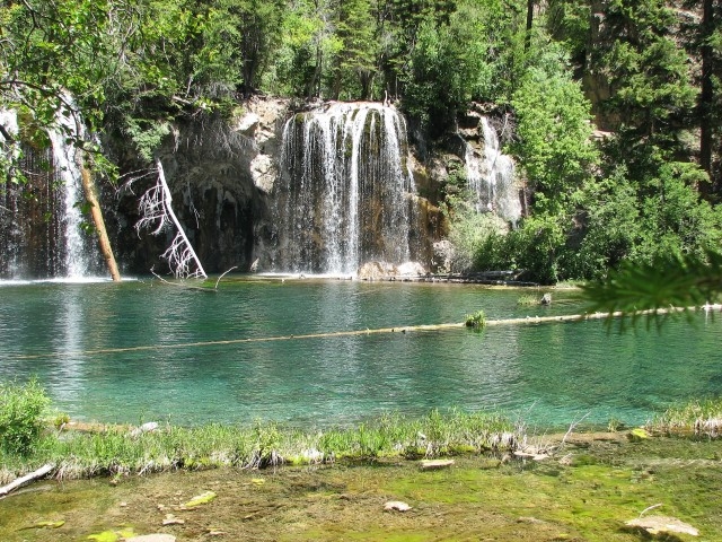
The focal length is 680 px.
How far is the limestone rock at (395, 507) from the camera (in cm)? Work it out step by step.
Endpoints: (383, 504), (411, 507)
Actual size ≈ 23.0 cm
Size in the image = √((411 - 383)² + (507 - 504)²) = 28 px
Depth = focal length · actual size / size in the image = 680 · 23.0 / 28 = 558.6 cm
